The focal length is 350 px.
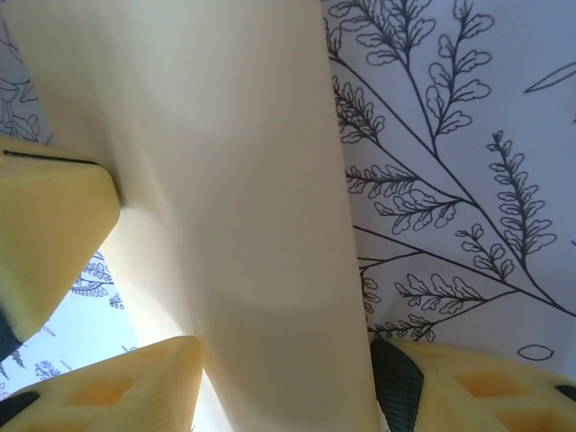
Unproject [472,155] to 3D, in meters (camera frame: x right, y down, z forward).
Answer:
(0.034, -0.011, 0.066)

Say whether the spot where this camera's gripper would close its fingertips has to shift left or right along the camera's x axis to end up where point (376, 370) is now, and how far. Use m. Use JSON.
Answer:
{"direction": "right", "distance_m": 0.020}

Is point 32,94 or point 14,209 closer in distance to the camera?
point 14,209

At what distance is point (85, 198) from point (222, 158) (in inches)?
1.40

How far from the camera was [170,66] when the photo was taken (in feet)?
0.246

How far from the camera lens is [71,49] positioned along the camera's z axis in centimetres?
8.6

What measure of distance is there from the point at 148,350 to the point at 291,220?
0.044m

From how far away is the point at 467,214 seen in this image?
7.0 cm

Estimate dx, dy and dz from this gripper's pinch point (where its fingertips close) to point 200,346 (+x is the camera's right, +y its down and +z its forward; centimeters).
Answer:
(-2.6, 0.0, 0.4)

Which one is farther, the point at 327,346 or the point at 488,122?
the point at 327,346

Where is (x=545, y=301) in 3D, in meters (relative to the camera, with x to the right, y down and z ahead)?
(0.052, 0.017, 0.071)

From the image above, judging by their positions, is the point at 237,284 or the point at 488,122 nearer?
the point at 488,122

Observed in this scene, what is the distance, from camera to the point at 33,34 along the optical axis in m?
0.088

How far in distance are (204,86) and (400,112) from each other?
0.132ft

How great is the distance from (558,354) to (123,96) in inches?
4.49

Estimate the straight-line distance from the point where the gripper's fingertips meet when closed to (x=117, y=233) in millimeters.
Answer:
61

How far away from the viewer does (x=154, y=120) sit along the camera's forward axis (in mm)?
82

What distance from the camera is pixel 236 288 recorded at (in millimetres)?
86

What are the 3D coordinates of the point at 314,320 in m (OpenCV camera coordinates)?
(0.006, 0.025, 0.082)

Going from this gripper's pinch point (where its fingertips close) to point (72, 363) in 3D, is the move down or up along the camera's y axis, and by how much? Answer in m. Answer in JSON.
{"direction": "down", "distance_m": 0.024}

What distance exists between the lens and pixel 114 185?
0.316 feet

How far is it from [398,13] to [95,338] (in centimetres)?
13.9

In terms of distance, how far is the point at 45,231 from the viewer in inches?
2.82

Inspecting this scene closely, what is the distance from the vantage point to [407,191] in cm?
7.2

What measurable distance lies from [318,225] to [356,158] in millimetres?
16
